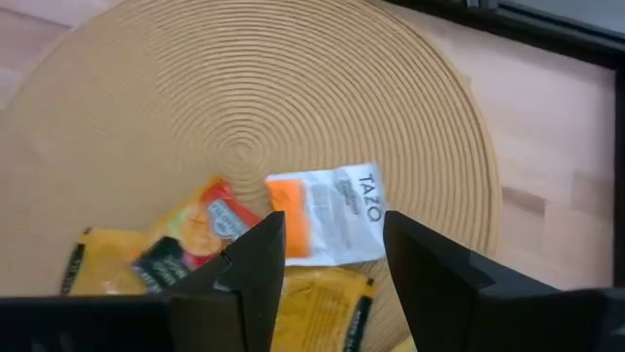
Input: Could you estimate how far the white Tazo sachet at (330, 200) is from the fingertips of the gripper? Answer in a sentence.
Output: The gap from the gripper tips to the white Tazo sachet at (330, 200) is around 11.1 cm.
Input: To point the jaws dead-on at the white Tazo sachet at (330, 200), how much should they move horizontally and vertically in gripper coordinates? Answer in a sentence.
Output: In the gripper frame, pointing the fingers straight at the white Tazo sachet at (330, 200) calls for a shift of 0.3 cm to the right and 4.0 cm down.
